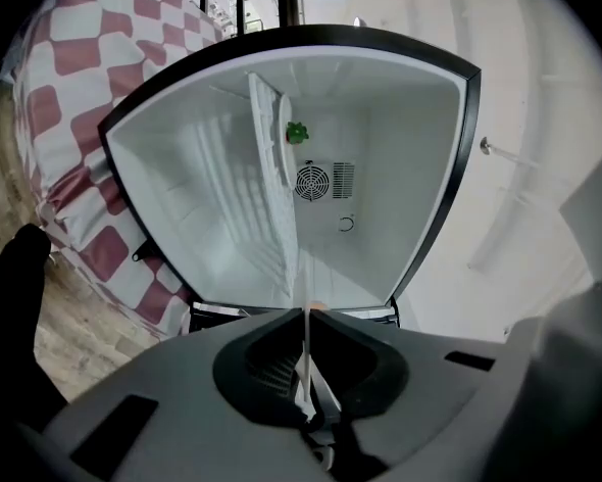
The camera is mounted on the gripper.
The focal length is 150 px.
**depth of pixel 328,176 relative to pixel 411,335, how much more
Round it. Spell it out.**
Ten inches.

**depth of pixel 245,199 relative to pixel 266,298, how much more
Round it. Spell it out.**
Two inches.

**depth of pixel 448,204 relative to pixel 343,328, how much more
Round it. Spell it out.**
Two inches.

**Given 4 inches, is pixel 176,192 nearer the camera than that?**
No.

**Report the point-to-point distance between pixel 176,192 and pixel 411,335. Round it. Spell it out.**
Fourteen inches.

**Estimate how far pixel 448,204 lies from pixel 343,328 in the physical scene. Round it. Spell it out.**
Seven inches.

